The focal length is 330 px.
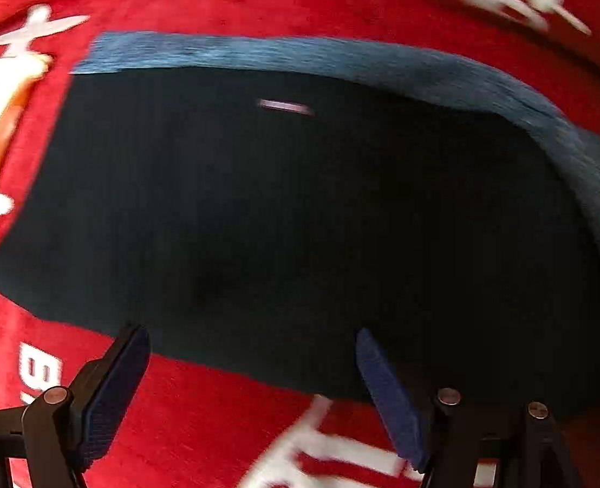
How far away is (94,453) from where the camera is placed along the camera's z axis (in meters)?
0.057

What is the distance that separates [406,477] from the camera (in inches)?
6.22

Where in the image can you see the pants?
[304,222]

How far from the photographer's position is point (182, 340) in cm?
16.8

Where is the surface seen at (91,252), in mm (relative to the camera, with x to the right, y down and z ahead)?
(-122, 6, 170)

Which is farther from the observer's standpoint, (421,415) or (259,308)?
(259,308)

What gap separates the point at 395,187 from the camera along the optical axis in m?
0.174

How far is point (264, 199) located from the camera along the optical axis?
0.558ft

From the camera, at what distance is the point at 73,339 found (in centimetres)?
17.0

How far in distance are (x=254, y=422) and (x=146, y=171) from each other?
0.508 feet

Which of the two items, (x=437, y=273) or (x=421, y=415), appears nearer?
(x=421, y=415)

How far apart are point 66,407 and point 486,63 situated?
11.94 inches

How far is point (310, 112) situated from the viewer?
178 millimetres

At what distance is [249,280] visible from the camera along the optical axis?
0.551ft

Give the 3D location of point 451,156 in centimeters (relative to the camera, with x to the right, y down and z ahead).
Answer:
(9.0, -5.0, 17.7)

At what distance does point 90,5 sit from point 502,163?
0.379 metres

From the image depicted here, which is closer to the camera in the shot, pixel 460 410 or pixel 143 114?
pixel 460 410

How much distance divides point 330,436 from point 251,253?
0.370ft
